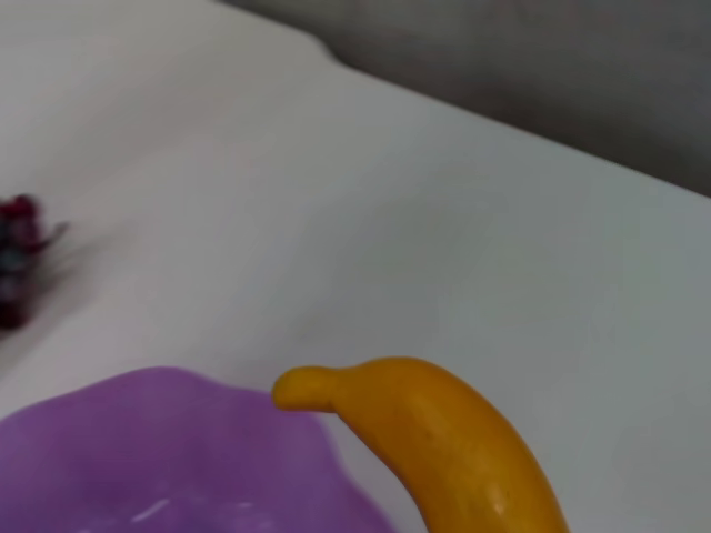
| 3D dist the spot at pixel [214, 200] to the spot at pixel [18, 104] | 7.8 inches |
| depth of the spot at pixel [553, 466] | 13.2 inches |
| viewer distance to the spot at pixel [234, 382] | 14.5 inches |
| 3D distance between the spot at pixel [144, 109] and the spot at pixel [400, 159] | 8.0 inches |
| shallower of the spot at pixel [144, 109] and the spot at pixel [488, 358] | the spot at pixel [488, 358] |
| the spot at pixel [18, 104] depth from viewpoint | 20.8 inches |
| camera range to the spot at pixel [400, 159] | 19.0 inches |
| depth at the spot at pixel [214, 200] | 18.1 inches |
